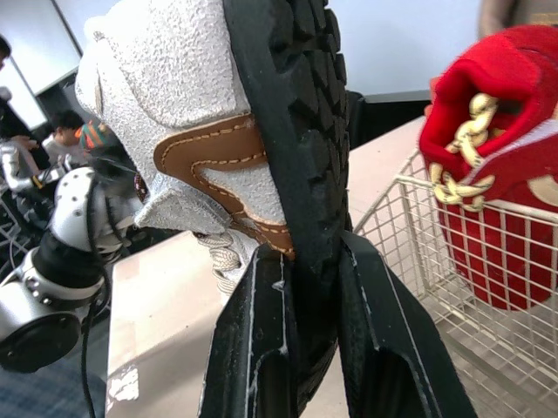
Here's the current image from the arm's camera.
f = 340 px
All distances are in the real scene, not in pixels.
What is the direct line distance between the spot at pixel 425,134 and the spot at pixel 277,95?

about 0.153 meters

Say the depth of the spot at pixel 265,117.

about 0.068 meters

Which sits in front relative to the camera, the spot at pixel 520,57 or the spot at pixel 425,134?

the spot at pixel 520,57

